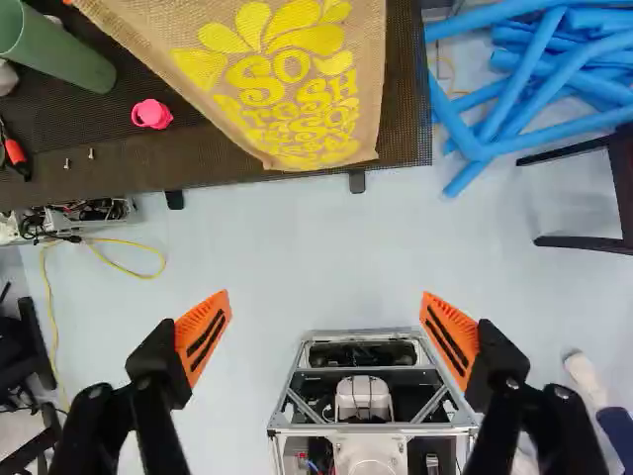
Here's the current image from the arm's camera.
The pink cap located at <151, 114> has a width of 5 cm.
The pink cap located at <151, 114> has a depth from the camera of 44 cm.
